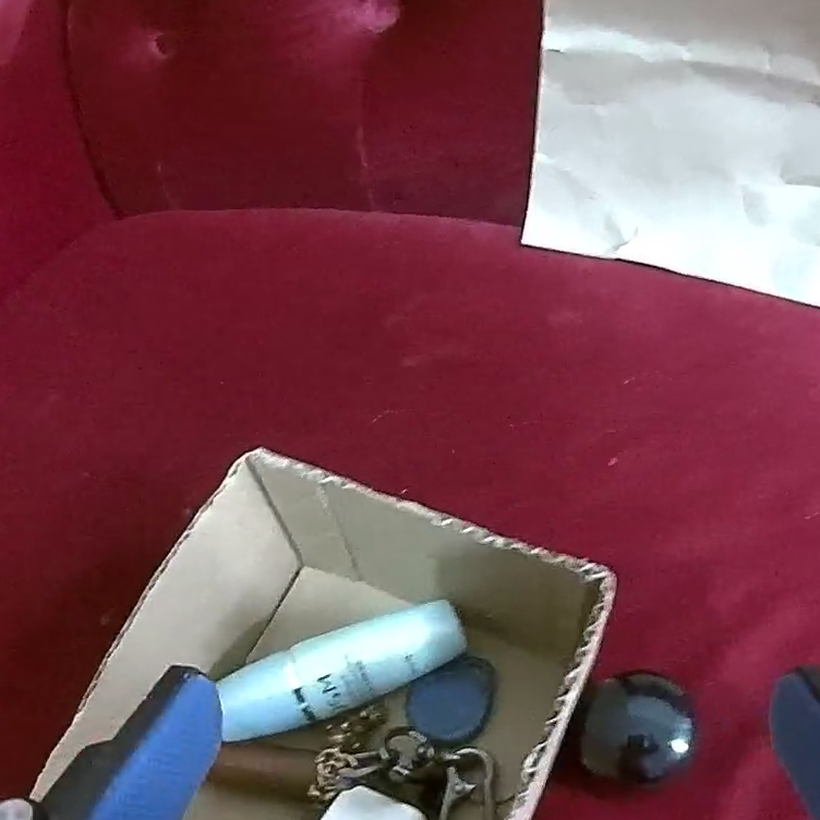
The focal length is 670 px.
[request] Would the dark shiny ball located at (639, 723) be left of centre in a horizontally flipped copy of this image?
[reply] yes
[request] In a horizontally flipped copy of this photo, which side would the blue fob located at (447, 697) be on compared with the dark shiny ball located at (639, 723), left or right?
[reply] right
